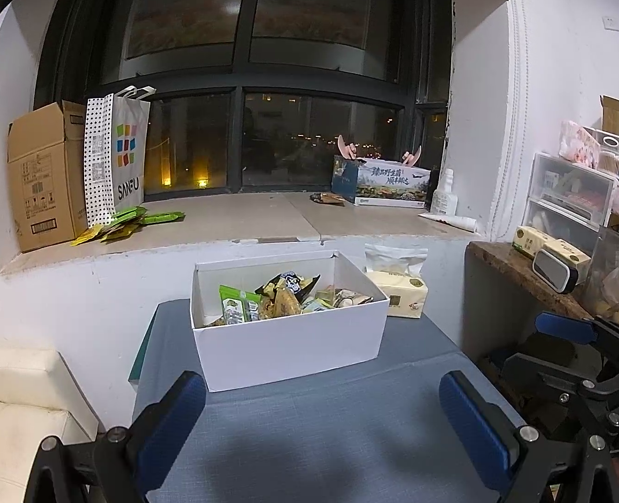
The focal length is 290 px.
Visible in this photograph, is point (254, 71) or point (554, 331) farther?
point (254, 71)

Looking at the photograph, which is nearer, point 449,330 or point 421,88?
point 449,330

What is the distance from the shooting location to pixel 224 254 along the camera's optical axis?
581mm

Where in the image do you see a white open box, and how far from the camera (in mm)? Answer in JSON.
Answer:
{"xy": [293, 345], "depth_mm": 371}

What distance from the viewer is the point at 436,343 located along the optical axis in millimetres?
484

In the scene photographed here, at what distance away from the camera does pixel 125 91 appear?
633mm

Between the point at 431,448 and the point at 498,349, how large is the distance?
109.3 cm

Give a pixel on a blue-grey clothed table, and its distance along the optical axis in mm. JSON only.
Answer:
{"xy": [321, 456], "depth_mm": 275}

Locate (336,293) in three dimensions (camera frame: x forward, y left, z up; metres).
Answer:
(0.492, -0.047, -0.074)

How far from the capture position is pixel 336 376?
40.6 cm

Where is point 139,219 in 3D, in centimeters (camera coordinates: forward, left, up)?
(65.6, 44.8, 9.7)

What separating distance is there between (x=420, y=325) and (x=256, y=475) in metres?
0.428

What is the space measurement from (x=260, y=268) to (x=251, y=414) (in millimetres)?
273

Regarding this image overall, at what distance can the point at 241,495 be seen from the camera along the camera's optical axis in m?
0.218

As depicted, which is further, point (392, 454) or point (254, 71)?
point (254, 71)

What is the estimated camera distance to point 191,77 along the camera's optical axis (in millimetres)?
834

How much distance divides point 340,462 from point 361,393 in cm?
12.0

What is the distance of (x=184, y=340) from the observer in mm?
458

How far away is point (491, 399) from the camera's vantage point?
0.344m

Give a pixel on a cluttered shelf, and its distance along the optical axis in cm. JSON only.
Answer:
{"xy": [561, 266], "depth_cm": 47.1}

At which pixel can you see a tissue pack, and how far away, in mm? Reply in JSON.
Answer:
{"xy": [399, 290], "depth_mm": 538}
